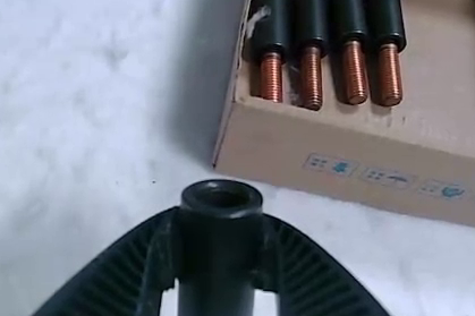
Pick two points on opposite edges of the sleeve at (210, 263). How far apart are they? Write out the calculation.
Actual size ≈ 1.9 cm
Endpoints: (183, 263), (261, 265)
Apparent size = √((261 - 183)² + (265 - 263)²) = 78 px
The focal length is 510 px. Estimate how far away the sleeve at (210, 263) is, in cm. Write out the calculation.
Distance = focal length × actual size / apparent size = 510 × 1.9 / 78 = 12.4 cm
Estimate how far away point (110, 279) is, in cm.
10.3
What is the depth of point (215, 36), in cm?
24.9
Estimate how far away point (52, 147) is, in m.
0.205
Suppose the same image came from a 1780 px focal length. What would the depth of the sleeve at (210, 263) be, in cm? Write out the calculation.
Distance = focal length × actual size / apparent size = 1780 × 1.9 / 78 = 43.4 cm
